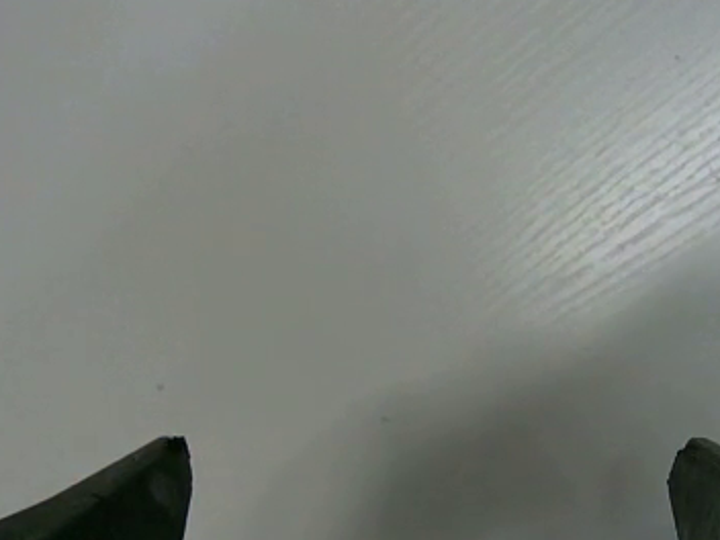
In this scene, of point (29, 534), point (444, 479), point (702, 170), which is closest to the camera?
point (29, 534)

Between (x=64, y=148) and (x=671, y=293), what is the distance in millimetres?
194

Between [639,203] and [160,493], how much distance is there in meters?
0.14

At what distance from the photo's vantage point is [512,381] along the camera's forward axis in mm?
218

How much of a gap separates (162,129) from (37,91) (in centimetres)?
4.9

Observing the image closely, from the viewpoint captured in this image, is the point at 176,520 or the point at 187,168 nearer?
the point at 176,520

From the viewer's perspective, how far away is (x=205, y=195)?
254mm

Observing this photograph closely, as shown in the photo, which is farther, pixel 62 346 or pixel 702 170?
pixel 62 346

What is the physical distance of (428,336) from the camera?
8.95 inches

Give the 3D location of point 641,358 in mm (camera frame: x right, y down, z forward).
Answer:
(74, 24, 206)

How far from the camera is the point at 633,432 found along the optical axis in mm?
206

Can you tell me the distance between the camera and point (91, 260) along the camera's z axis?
270 mm

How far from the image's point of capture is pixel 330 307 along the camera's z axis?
23.9 cm

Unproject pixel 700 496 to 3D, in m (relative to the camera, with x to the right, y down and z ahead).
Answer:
(0.056, 0.037, 0.125)

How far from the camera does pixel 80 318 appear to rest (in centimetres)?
27.1

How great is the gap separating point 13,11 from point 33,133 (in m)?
0.04

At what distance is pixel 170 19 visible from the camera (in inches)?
10.19

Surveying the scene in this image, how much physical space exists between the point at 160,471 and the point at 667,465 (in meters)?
0.13

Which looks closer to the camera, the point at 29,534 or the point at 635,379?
the point at 29,534

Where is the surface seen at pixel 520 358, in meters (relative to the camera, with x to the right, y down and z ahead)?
(0.044, 0.025, 0.218)

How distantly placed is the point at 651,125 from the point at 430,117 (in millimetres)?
60

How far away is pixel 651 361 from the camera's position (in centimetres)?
20.5

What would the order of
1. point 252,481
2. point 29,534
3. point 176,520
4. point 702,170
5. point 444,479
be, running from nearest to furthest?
point 29,534, point 176,520, point 702,170, point 444,479, point 252,481
